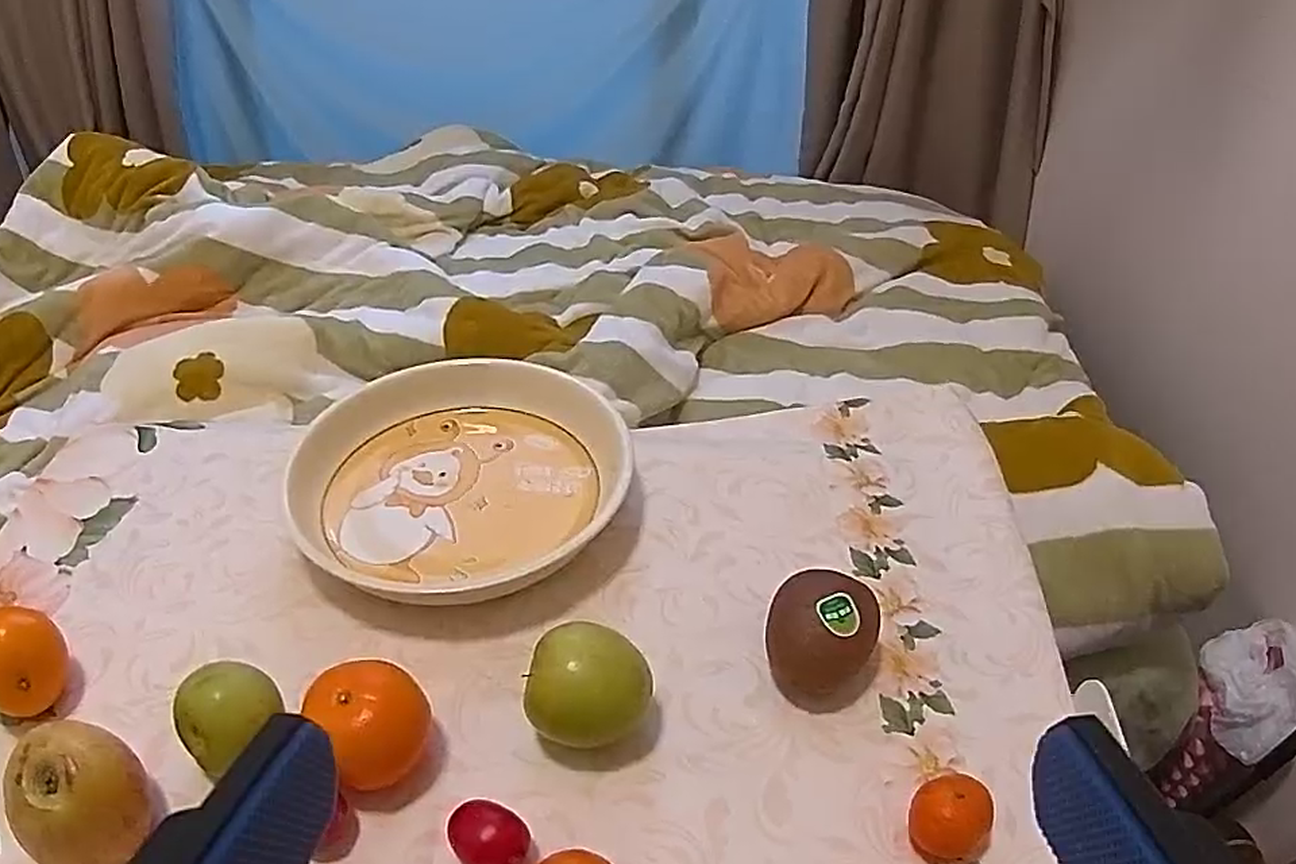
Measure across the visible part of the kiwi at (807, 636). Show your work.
Actual size: about 5.2 cm
Opposite edges: (766, 626), (876, 653)
Apparent size = sqrt((876 - 766)^2 + (653 - 626)^2) = 113 px
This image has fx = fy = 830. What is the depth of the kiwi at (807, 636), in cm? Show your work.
Distance from the camera = focal length * actual size / apparent size = 830 * 5.2 / 113 = 38.2 cm
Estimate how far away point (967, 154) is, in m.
1.453
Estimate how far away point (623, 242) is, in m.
1.132
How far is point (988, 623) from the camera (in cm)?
41.1
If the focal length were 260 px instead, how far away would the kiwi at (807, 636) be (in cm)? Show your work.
Distance from the camera = focal length * actual size / apparent size = 260 * 5.2 / 113 = 12.0 cm
